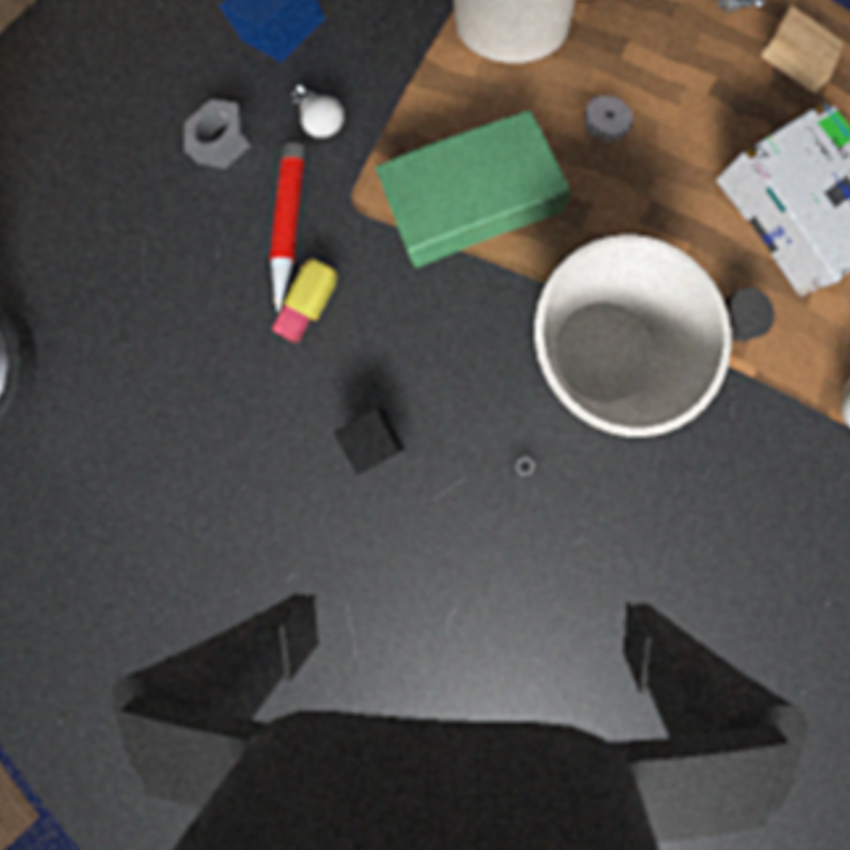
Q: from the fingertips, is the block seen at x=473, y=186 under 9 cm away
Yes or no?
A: No
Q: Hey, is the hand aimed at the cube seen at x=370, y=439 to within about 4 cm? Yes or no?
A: No
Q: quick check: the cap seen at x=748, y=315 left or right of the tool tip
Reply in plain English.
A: Aligning the TCP with the cap seen at x=748, y=315 requires a shift to the right.
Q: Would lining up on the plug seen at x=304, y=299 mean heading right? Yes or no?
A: No
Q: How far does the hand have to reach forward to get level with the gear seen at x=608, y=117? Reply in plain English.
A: The gripper's remaining advance to be level with the gear seen at x=608, y=117 is 18.5 cm.
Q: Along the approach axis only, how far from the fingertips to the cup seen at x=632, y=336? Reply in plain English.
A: Along where the gripper points, the separation between its tips and the cup seen at x=632, y=336 is 17.7 cm.
